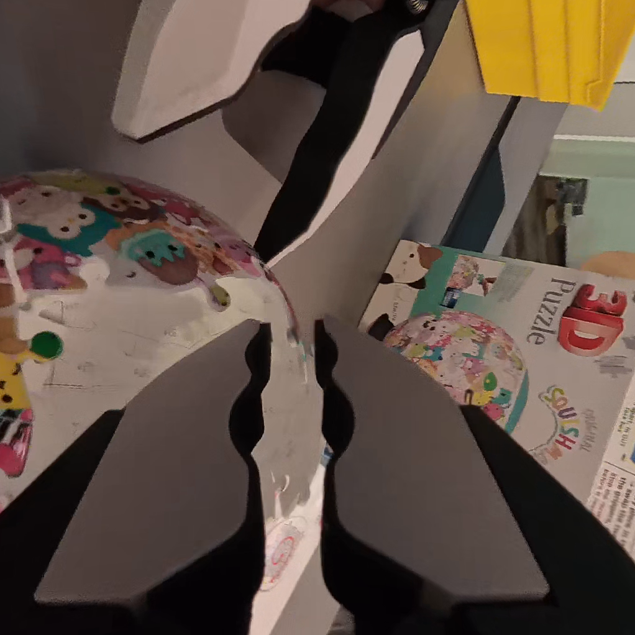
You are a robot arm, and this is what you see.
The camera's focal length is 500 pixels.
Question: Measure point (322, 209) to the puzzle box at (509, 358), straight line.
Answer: 23.2 cm

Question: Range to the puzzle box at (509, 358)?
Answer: 34.8 cm

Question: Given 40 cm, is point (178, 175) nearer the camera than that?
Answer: yes

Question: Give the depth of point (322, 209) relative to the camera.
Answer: 16.8 cm

